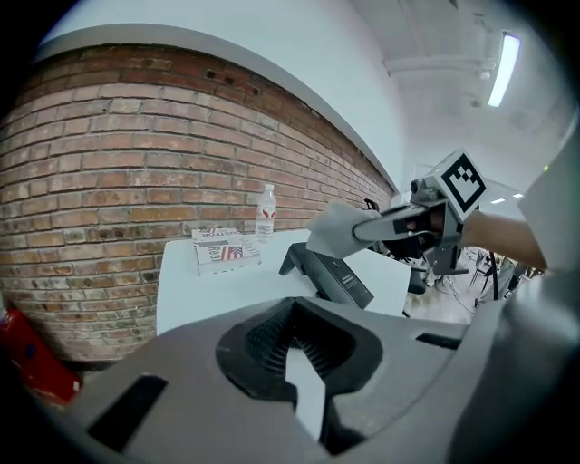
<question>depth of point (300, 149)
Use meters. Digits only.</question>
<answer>0.661</answer>
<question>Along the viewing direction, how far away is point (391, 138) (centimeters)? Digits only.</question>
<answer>119.7</answer>
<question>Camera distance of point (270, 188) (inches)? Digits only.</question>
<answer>19.5</answer>
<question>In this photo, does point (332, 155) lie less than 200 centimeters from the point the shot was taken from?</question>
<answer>yes</answer>
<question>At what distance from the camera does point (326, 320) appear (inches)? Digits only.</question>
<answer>2.8</answer>
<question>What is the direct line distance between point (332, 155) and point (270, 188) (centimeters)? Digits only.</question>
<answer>60.7</answer>
